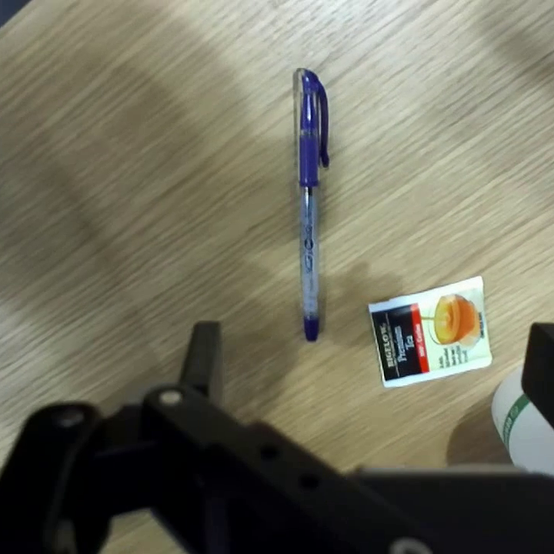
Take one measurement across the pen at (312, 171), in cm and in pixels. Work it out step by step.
Actual span ≈ 13.7 cm
Edges: (309, 70), (319, 329)
Span in pixels = sqrt((319 - 309)^2 + (329 - 70)^2) = 259 px
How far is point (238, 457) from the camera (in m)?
0.089
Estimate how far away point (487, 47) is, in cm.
26.9
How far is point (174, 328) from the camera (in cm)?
31.4
